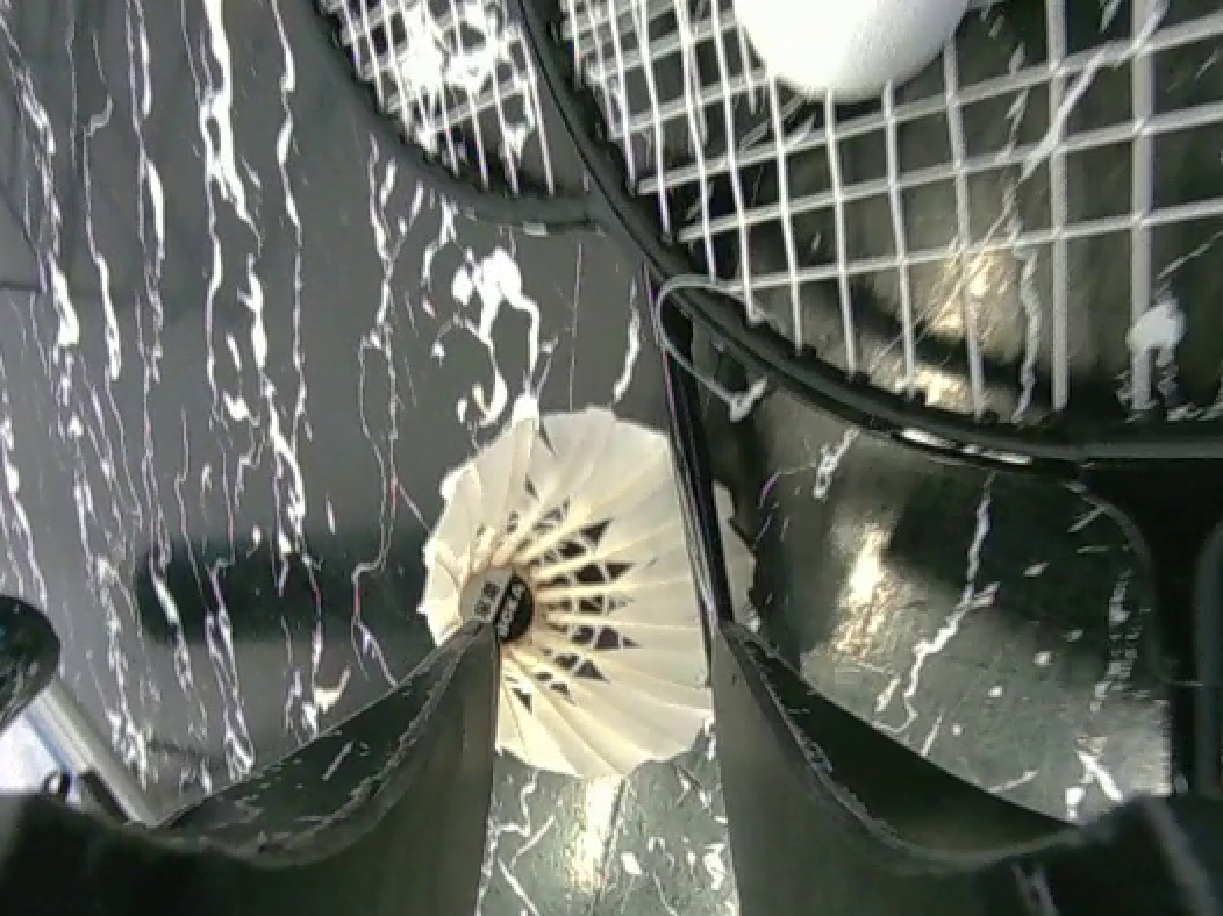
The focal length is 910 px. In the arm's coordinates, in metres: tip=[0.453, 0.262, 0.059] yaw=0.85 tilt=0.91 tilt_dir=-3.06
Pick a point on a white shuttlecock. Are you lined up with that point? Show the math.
White shuttlecock: pixel (556, 547)
Spot straight below the gripper: (709, 598)
Offset right in the image ≈ -0.021 m
Offset up in the image ≈ 0.010 m
Image right, in the arm's axes = (cos(yaw), sin(yaw)) = (cos(0.85), sin(0.85)) = (0.660, 0.751)
Image up, in the arm's axes = (-sin(yaw), cos(yaw)) = (-0.751, 0.660)
Move = offset right × image right + offset up × image up = -0.021 × (0.660, 0.751) + 0.010 × (-0.751, 0.660) = (-0.021, -0.009) m
Goal = tip + move = (0.453, 0.262) + (-0.021, -0.009) = (0.432, 0.253) m
Distance to move = √((-0.021)² + (-0.009)²) = 0.023 m
Lined up (within 0.02 m)? 0.023 ≥ 0.02, so no
